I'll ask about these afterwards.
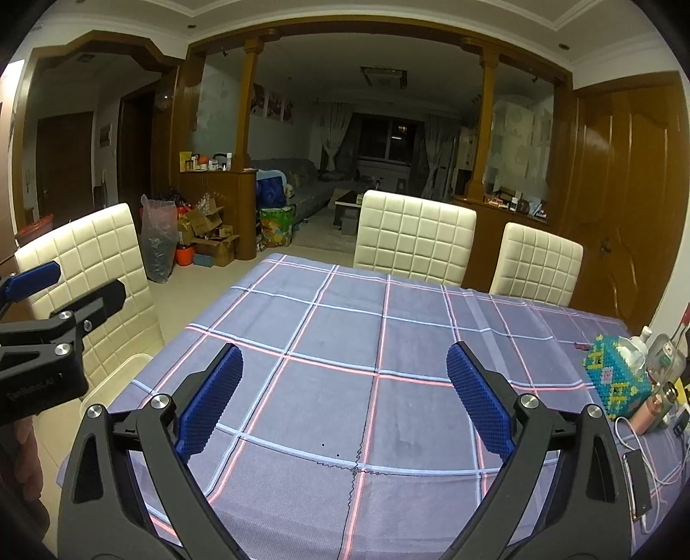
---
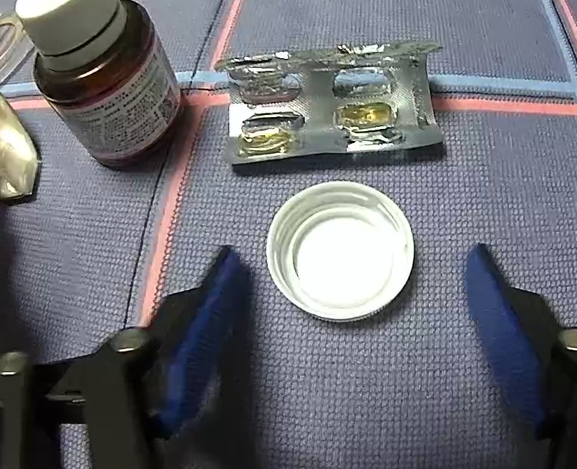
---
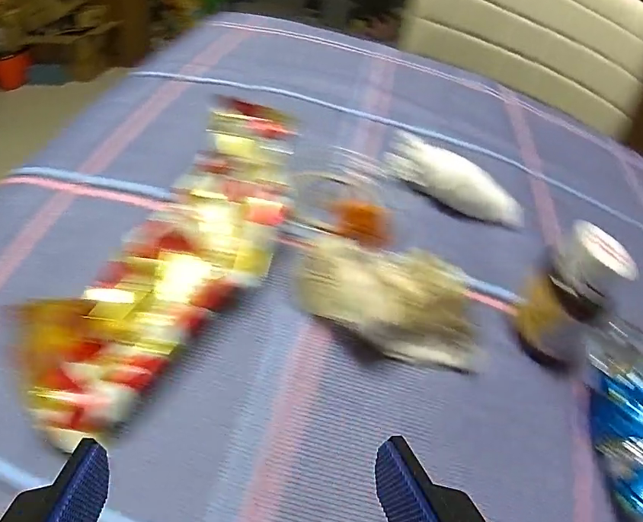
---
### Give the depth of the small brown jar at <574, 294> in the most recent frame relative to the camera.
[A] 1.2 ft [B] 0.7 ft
B

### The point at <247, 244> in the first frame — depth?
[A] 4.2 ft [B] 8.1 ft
B

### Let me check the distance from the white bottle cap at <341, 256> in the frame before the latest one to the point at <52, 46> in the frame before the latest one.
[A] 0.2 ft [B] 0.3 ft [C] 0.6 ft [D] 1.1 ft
B

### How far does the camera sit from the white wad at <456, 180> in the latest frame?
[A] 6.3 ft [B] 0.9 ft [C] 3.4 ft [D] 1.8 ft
B

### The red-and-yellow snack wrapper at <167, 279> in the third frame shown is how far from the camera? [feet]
0.6 ft

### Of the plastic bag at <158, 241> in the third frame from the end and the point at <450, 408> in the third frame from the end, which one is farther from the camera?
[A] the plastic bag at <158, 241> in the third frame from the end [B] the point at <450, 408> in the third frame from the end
A

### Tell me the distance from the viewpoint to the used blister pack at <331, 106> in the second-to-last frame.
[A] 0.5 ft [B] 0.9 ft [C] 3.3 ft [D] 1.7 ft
A

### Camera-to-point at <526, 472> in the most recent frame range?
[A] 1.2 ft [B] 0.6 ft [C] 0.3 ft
B

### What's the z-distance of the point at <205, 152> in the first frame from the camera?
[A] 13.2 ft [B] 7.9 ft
B

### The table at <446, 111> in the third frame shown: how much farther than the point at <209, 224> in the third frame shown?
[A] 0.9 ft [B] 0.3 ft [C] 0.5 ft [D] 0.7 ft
D

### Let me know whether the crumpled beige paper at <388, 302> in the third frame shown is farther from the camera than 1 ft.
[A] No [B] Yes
A

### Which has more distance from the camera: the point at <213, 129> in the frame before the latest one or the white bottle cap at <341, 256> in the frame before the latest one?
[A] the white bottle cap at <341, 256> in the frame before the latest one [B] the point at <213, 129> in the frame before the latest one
B

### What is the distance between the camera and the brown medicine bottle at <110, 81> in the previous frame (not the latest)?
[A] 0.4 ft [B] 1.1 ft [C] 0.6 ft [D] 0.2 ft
A

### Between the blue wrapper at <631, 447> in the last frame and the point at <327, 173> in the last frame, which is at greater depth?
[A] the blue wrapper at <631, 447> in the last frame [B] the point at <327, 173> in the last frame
B

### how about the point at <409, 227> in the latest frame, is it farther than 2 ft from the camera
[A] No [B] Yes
A

